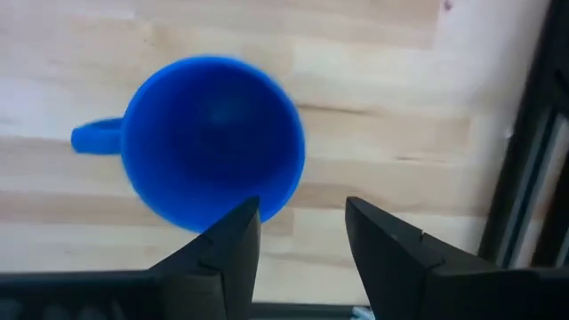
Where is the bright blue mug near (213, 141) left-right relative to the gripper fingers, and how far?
left by 2.5 in
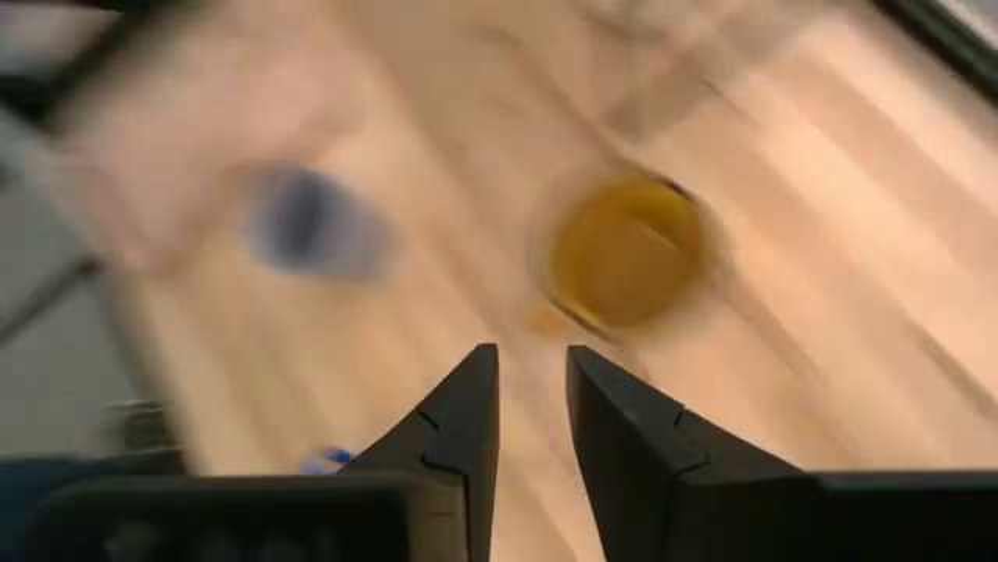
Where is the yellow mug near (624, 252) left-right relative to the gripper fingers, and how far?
right by 3.6 in
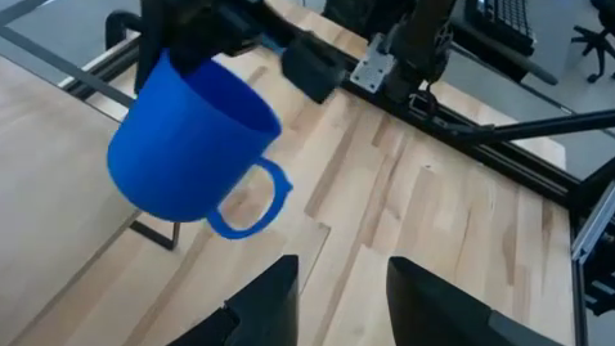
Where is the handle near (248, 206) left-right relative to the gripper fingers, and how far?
left by 3.3 in
